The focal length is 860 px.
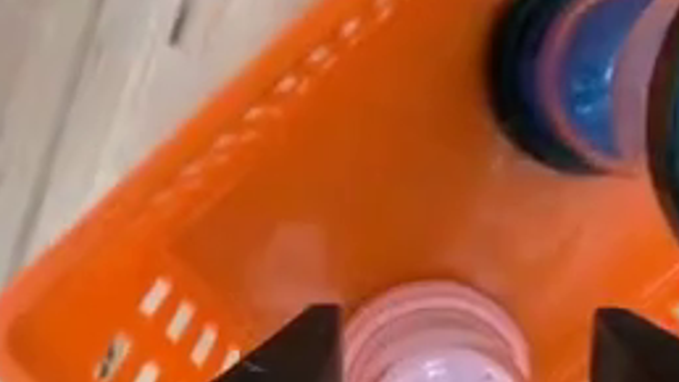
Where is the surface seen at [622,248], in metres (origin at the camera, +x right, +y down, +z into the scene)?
(0.064, 0.013, 0.190)

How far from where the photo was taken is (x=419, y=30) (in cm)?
17.9

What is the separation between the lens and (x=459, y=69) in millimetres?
181

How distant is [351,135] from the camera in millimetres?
183

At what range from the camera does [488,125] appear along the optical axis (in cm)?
18.4

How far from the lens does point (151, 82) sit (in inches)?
7.15

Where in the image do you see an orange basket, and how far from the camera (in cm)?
(203, 325), 18.4 cm

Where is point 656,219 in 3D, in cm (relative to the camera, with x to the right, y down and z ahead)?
(7.1, 0.7, 18.9)

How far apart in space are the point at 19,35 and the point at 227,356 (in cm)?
7.9

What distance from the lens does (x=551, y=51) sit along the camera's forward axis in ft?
0.493

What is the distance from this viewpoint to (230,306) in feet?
0.623

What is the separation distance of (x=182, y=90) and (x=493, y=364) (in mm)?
85

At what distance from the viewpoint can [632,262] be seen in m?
0.191

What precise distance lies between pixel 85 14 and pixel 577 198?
0.111 m

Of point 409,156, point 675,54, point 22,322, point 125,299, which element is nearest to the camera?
point 675,54

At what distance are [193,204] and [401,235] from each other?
0.148 ft

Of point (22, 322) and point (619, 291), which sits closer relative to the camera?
point (22, 322)

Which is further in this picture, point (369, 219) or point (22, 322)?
point (369, 219)
